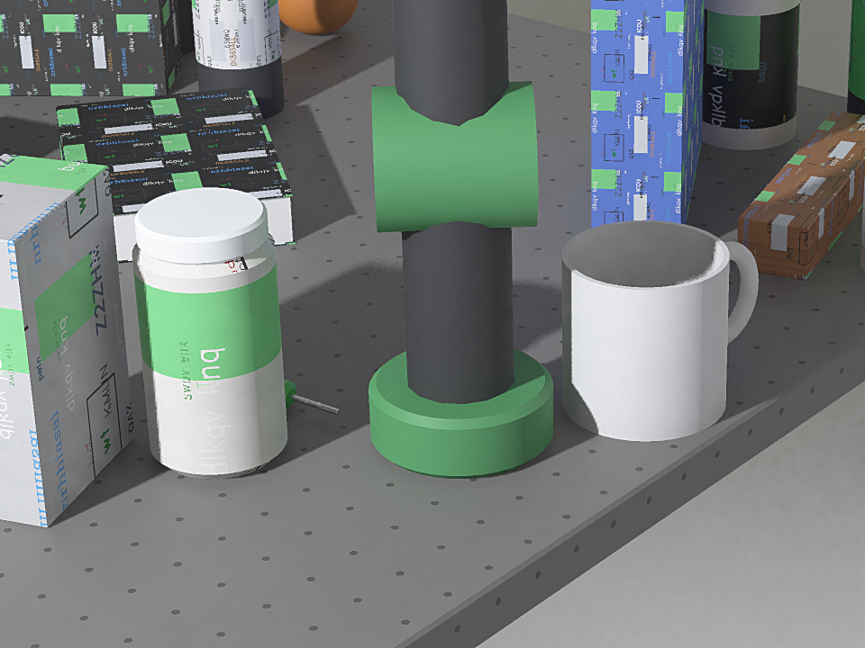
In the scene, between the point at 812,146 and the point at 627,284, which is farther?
the point at 812,146

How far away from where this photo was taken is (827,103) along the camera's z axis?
5.633ft

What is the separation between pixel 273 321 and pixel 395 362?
86 mm

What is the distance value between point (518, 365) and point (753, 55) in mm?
411

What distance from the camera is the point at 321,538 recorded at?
121.2 cm

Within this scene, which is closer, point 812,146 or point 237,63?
point 812,146

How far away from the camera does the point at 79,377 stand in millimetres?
1241

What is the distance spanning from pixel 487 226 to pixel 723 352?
160mm

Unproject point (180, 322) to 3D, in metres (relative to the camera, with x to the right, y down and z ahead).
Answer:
(-0.126, -0.001, 1.224)

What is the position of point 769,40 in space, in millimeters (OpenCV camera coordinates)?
(222, -186, 1613)

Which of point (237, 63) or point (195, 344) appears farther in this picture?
point (237, 63)

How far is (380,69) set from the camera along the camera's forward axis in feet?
5.926

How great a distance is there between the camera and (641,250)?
52.54 inches

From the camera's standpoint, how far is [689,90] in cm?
151.3

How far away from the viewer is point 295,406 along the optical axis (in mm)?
1337

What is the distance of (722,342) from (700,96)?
369mm

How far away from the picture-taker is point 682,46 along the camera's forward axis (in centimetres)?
143.8

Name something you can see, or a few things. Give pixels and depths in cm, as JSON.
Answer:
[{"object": "box", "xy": [58, 336], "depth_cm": 121.3}]
